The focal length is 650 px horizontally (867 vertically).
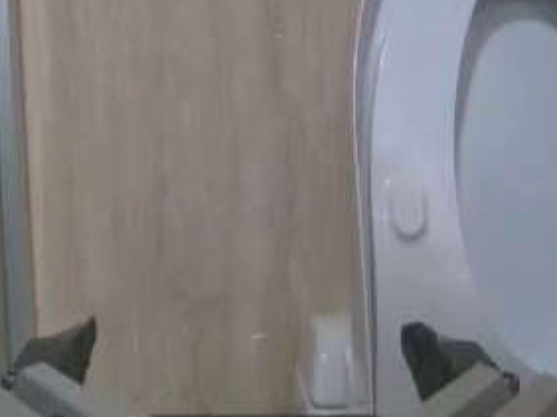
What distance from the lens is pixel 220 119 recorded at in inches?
34.55

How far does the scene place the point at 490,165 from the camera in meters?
0.661

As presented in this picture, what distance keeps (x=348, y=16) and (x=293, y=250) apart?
258 mm

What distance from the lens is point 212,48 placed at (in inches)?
34.43

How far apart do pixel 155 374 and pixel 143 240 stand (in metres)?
0.136

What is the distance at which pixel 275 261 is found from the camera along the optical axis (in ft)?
2.928

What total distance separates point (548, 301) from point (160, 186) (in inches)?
19.06

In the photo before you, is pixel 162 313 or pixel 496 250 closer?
pixel 496 250

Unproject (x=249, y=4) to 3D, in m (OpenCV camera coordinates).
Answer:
(-0.043, -0.215, 0.880)

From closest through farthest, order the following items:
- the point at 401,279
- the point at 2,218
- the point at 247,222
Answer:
the point at 401,279 → the point at 2,218 → the point at 247,222

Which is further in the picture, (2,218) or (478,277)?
(2,218)

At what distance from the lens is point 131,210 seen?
2.827ft

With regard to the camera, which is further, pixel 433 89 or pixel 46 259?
pixel 46 259

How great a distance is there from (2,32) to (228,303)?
402 mm

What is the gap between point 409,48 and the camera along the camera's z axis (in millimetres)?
628

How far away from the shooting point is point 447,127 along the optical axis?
1.999ft

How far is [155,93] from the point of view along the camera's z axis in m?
0.865

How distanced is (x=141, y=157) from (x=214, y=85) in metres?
0.125

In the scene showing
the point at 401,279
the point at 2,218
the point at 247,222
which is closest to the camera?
the point at 401,279

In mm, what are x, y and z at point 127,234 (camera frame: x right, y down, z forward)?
(-210, 25, 861)

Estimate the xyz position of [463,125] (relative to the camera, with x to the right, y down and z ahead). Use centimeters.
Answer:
(18.2, -6.4, 65.4)

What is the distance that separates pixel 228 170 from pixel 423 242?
364mm

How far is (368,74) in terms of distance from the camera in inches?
24.59
